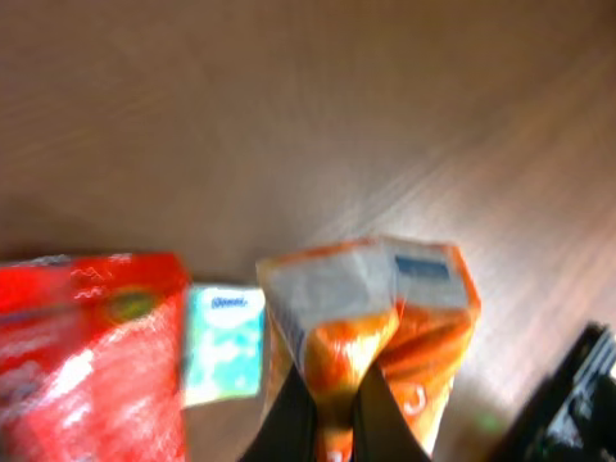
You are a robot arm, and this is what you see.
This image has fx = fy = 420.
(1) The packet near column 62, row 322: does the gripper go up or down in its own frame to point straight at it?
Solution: Down.
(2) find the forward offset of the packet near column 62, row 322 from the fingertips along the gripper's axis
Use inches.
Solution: 4.6 inches.
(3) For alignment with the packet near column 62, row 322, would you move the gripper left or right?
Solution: Left.
